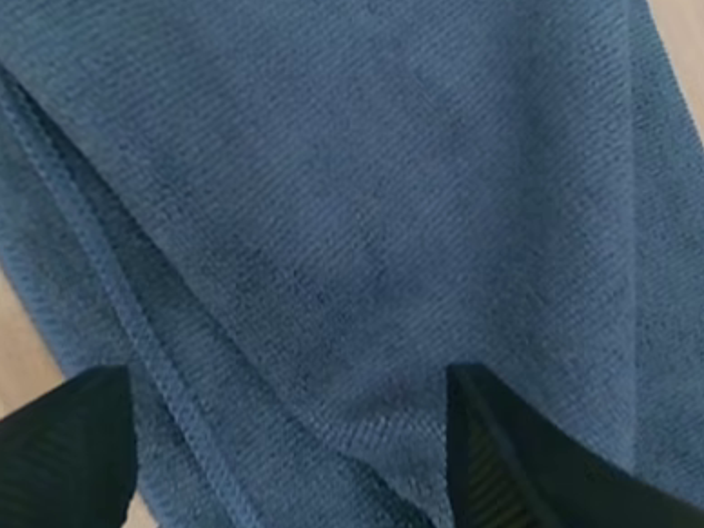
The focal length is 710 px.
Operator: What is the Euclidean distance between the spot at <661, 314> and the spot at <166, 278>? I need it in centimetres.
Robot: 14.9 cm
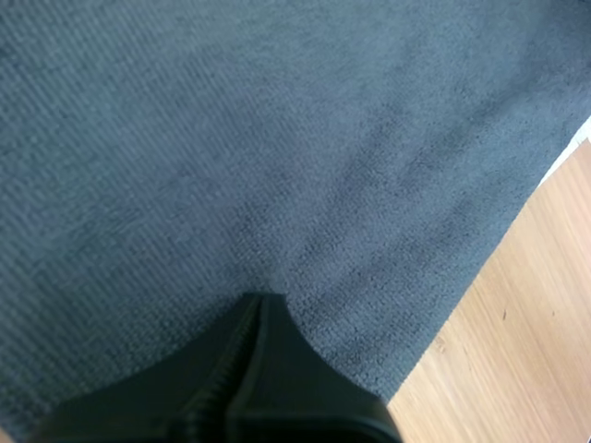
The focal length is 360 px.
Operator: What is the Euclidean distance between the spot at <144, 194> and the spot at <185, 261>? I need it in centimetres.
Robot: 2.5 cm
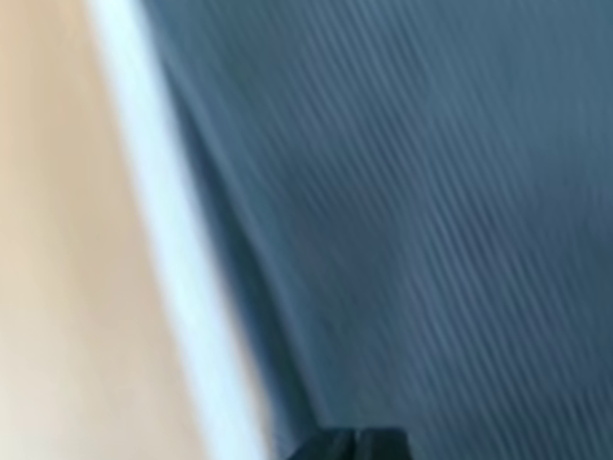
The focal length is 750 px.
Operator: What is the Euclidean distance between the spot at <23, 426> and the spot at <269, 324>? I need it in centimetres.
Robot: 6.1 cm
